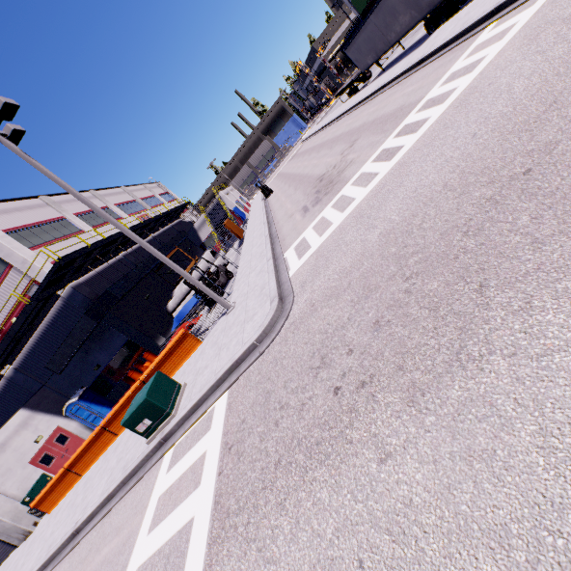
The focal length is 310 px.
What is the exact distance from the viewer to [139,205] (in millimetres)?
40319

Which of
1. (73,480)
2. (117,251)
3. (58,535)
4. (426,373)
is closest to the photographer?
(426,373)

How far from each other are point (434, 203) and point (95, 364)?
24.2 metres

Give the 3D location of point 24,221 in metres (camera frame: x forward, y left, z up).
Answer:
(21.69, 18.66, 4.58)

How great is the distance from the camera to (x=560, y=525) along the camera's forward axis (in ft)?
6.74

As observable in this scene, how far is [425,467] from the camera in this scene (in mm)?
2947

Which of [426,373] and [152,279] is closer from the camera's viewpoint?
[426,373]

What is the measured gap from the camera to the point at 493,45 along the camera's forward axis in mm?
8997

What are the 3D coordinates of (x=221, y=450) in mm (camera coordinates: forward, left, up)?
(6271, 1311, -3370)

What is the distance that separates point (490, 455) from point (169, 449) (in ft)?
27.9

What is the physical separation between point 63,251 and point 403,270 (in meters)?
25.0

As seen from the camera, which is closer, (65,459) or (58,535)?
(58,535)

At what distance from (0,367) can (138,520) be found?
2105 cm

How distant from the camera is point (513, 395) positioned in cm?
276

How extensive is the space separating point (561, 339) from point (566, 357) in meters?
0.18

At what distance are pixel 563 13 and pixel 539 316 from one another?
803 centimetres

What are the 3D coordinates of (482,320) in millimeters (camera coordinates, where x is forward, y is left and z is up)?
(3482, -2194, -393)

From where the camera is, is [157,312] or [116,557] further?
[157,312]

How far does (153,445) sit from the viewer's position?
910 centimetres

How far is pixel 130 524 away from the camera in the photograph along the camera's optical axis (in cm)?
749

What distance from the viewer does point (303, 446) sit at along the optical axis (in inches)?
176

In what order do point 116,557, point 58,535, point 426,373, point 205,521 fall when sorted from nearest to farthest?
1. point 426,373
2. point 205,521
3. point 116,557
4. point 58,535

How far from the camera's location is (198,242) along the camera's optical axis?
43.5 meters
